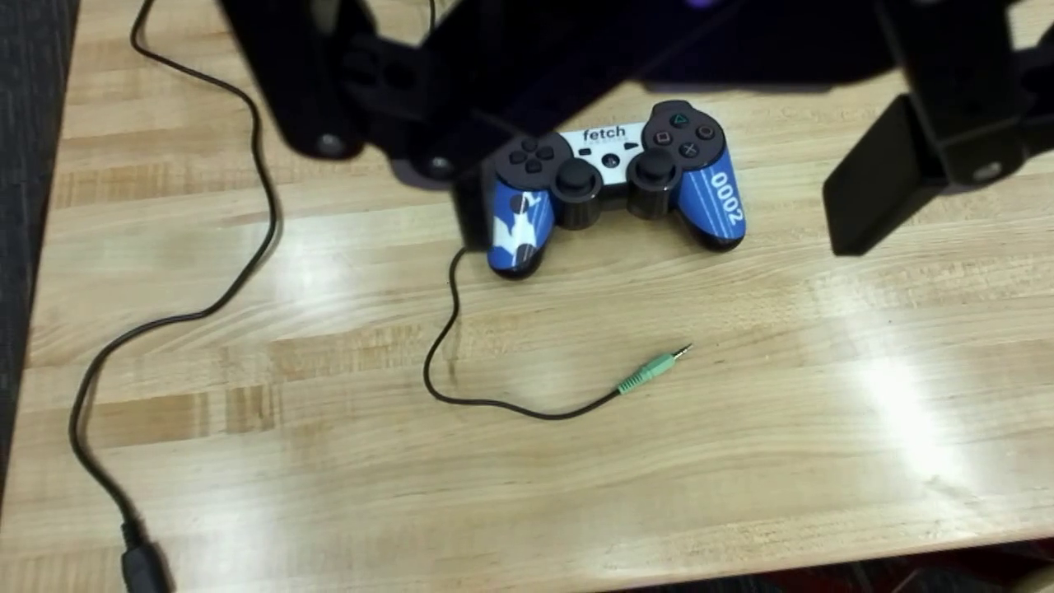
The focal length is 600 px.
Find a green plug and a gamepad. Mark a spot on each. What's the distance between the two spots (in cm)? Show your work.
Green plug: pixel (660, 365), depth: about 29.0 cm
Gamepad: pixel (649, 167), depth: about 29.0 cm
Difference in the image plane: about 9.5 cm
Depth difference = 29.0 - 29.0 = 0.0 cm
Distance = sqrt(difference in the image plane^2 + depth difference^2) = sqrt(9.5^2 + 0.0^2) = 9.5 cm
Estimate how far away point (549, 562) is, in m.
0.262
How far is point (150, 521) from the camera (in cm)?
26.7
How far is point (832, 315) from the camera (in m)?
0.305
